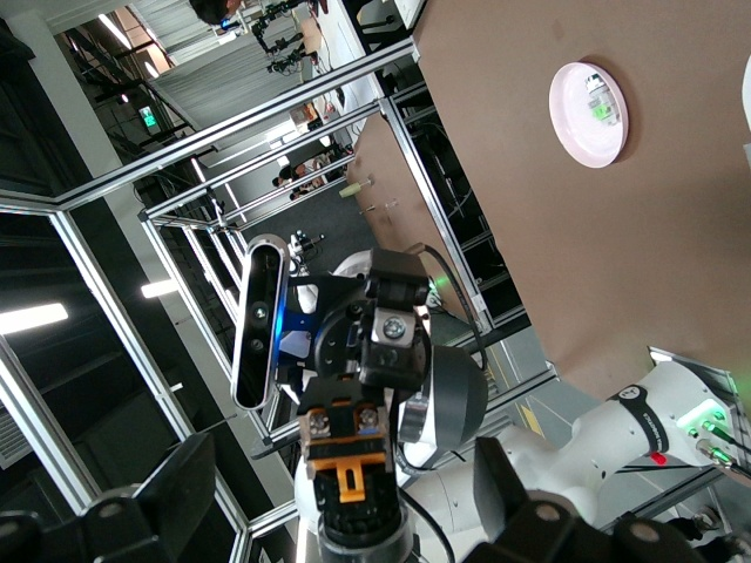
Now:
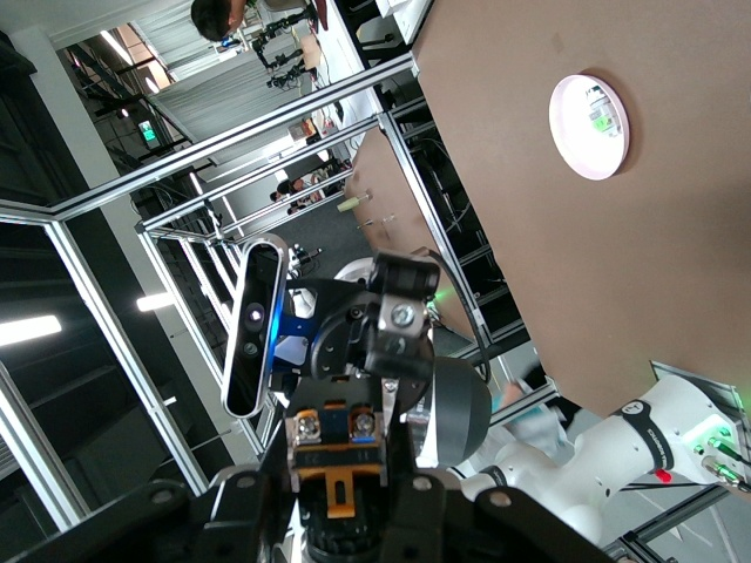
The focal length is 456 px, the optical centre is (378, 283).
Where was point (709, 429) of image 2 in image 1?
[703, 413]
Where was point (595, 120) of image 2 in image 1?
[594, 108]
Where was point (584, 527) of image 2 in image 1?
[581, 508]
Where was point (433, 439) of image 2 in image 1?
[432, 425]
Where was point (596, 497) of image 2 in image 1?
[592, 479]
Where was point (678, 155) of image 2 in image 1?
[676, 143]
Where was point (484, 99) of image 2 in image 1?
[484, 85]
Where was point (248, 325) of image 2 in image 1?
[253, 322]
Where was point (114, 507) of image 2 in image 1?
on the gripper
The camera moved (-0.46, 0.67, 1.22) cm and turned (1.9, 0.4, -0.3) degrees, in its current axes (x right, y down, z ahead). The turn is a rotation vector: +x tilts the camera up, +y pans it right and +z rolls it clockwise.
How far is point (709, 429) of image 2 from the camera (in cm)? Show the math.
Match in image 1: (703, 413)
Lens distortion: small
With the camera's turn undone = (703, 413) rotated by (-1.9, -0.4, 0.3) degrees = (701, 431)
Shift in x = 701 - 709 = -8 px, too small to triangulate
Estimated depth: about 78.3 cm
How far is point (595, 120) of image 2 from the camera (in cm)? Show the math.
Match in image 1: (594, 108)
Lens distortion: small
With the camera's turn undone = (594, 108) rotated by (-1.9, -0.4, 0.3) degrees = (588, 127)
Shift in x = 588 - 595 = -7 px, too small to triangulate
Estimated depth: about 74.7 cm
